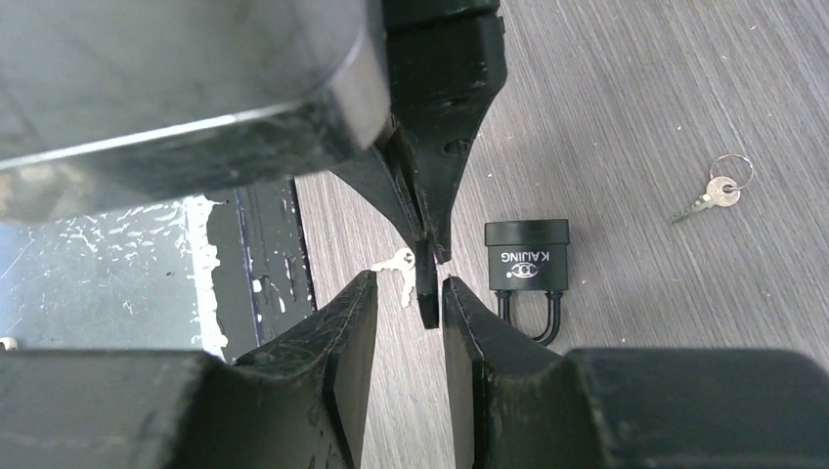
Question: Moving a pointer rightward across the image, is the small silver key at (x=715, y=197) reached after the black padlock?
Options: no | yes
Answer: yes

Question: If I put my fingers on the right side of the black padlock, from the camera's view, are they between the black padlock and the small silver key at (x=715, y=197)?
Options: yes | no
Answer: yes

